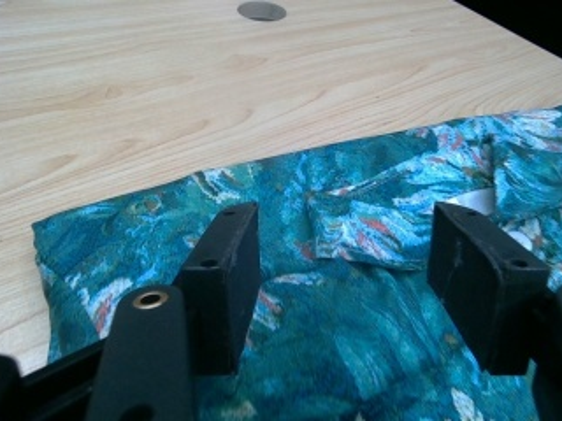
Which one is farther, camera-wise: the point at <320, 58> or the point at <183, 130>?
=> The farther one is the point at <320, 58>.
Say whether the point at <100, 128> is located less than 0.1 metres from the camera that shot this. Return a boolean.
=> false
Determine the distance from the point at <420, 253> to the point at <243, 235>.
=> Estimated: 0.112 metres.
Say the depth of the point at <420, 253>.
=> 0.171 metres, roughly.
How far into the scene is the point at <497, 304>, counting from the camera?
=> It's roughly 0.069 metres from the lens.
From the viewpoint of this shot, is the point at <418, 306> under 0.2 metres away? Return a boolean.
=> true
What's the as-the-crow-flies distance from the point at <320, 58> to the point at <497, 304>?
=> About 0.305 metres.
